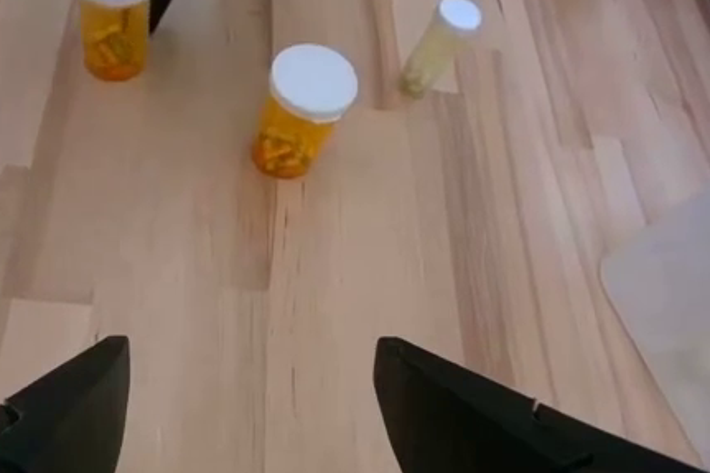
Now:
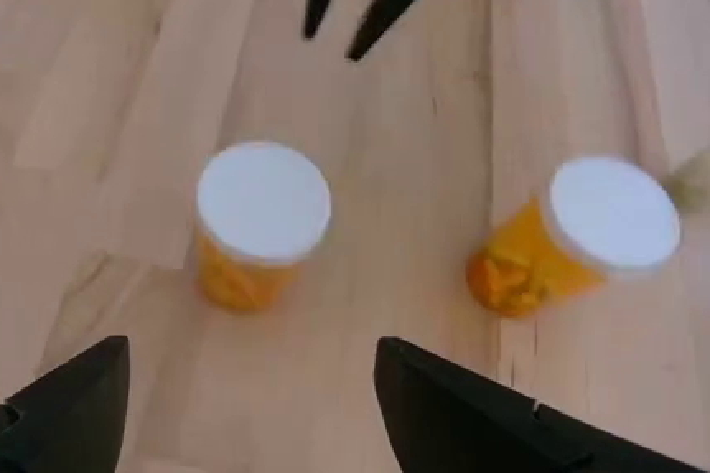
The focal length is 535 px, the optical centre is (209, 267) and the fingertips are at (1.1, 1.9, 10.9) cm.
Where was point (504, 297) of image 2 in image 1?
[276, 163]
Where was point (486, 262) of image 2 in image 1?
[265, 142]
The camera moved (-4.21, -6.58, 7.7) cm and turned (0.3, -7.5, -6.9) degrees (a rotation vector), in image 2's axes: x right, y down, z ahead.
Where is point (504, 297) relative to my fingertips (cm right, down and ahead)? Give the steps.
Match in image 1: (276, 163)
Lens distortion: small
Without the rotation = (276, 163) rotated by (-0.3, 7.5, 6.9) degrees = (361, 176)
Parallax in x = 361 - 504 = -143 px
Pixels from centre = 361 - 209 = 152 px
Depth = (focal length * move right - pixels from centre * move ahead) / parallax = (535 * (-4.21) - 152 * 7.7) / (-143) = (-2252.35 - 1170.4) / (-143) = -3422.75 / (-143) = 23.9 cm
Right of the camera = (x - centre x) * depth / focal length = (504 - 209) * 23.9 / 535 = 13.2 cm
Down from the camera = (y - centre y) * depth / focal length = (297 - 267) * 23.9 / 535 = 1.3 cm
From the fingertips = (right, down, depth) - fingertips = (13.2, 1.3, 23.9) - (1.1, 1.9, 10.9) = (12.1, -0.6, 13.0) cm
Would the fingertips close on that exact spot? no
